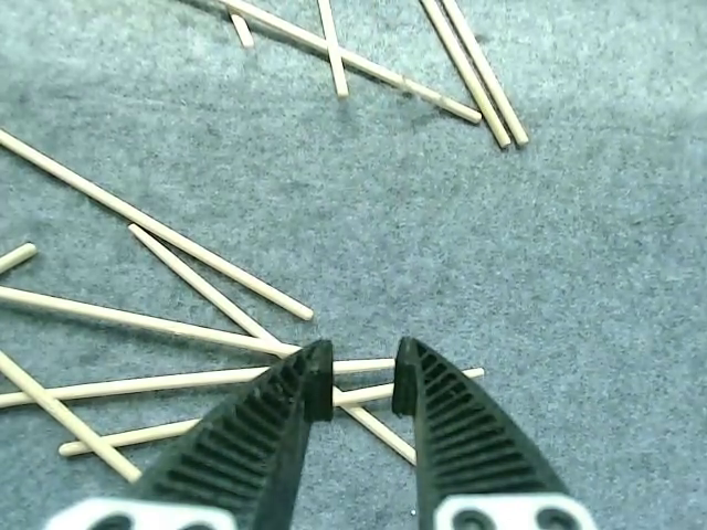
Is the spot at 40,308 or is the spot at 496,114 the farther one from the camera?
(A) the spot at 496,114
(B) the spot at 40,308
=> A
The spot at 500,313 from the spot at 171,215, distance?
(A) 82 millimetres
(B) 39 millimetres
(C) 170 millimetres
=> C
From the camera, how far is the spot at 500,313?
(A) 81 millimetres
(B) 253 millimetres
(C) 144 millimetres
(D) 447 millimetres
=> B
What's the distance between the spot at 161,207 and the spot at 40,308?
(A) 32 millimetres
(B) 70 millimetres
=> B
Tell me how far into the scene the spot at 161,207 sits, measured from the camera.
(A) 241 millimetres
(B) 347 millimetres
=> A
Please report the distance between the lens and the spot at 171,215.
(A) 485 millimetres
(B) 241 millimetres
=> B
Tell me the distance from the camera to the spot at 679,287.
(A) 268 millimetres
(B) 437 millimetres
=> A
